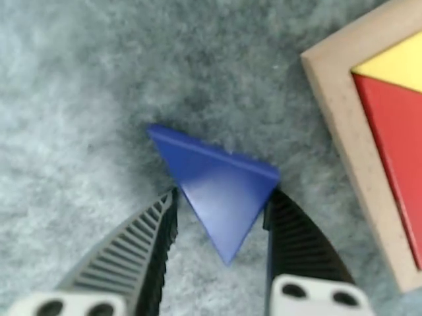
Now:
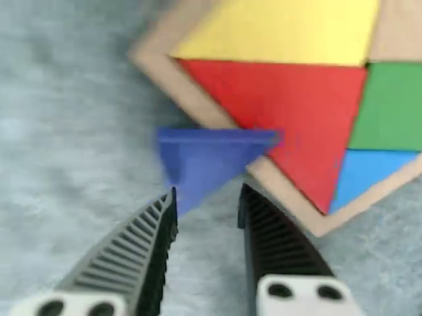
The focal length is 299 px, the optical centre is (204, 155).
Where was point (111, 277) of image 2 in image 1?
on the gripper
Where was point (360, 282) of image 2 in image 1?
out of view
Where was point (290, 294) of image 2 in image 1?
on the gripper
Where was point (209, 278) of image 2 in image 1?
out of view
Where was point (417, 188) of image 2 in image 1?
out of view
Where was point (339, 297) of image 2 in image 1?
on the gripper
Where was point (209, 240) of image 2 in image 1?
hidden
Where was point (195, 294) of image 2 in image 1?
out of view
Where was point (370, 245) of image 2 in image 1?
out of view
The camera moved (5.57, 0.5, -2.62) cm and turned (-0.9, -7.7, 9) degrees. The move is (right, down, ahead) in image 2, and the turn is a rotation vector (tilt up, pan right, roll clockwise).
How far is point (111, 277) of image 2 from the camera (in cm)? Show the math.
Same point in image 1: it moves with the camera, so can't triangulate
Estimated depth ≈ 8.1 cm
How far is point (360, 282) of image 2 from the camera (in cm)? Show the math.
Same point in image 1: out of view, so can't triangulate
Estimated depth ≈ 17.4 cm
